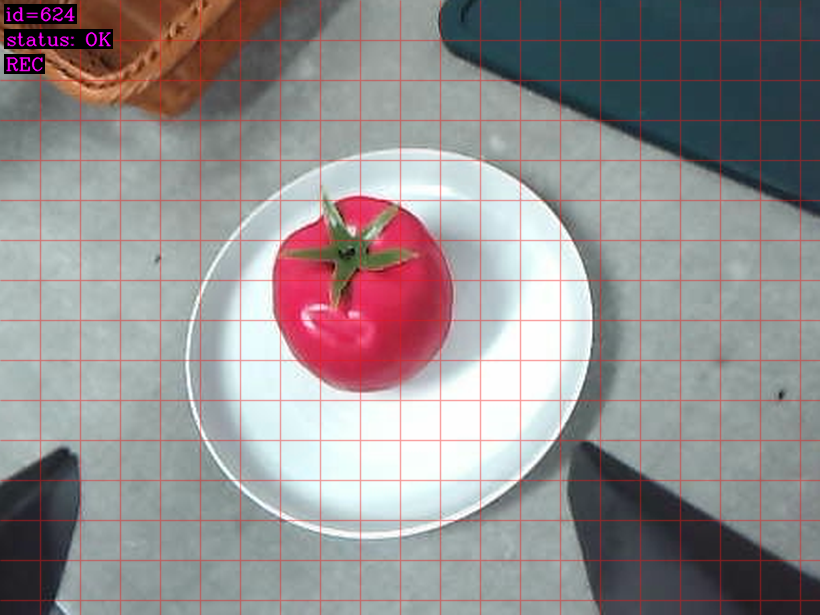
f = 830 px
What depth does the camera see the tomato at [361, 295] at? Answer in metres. 0.33 m
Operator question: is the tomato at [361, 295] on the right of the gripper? yes
